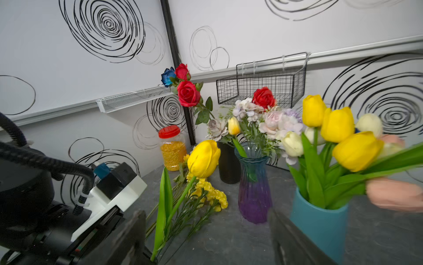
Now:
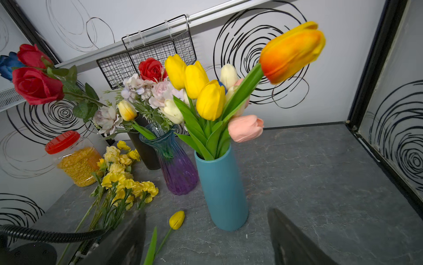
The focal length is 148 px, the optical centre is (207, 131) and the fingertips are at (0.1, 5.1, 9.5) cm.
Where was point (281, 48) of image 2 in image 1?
out of view
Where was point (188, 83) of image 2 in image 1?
[329, 126]
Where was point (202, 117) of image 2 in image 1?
[342, 163]
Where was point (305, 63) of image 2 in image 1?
out of view
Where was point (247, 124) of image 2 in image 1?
[405, 193]
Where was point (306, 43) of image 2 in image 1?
out of view
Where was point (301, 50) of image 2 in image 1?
out of view
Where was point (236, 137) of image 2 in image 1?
[378, 201]
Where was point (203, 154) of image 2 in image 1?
[312, 197]
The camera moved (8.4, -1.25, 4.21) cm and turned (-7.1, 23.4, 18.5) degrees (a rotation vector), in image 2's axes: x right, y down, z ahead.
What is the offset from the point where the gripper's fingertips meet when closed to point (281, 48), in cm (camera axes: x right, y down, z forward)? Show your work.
Match in image 1: out of view, so can't triangulate
Depth by eye ≈ 11.1 cm
Right of the camera ≈ 5.6 cm
Down from the camera ≈ -5.8 cm
From the fingertips = (right, down, depth) − fingertips = (5.6, -5.8, 11.1) − (0.1, 5.1, 9.5) = (5.5, -10.9, 1.6) cm
Is that point where the fingertips would close? no
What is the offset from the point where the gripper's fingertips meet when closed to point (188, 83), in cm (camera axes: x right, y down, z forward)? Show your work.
Match in image 1: (329, 126)
Lens distortion: small
Corrected for the turn = (329, 126) rotated by (7.1, -23.4, -18.5) degrees = (243, 87)
Parallax in x = 243 − 188 = 55 px
Pixels from centre = 243 − 207 = 36 px
Depth = (focal length × move right − pixels from centre × move ahead) / parallax = (148 × 8.4 − 36 × 4.21) / 55 = (1243.2 − 151.56) / 55 = 1091.64 / 55 = 19.8 cm
Right of the camera ≈ -2.5 cm
Down from the camera ≈ -6.0 cm
From the fingertips = (right, down, depth) − fingertips = (-2.5, -6.0, 19.8) − (0.1, 5.1, 9.5) = (-2.6, -11.1, 10.3) cm
Is that point where the fingertips would close? no
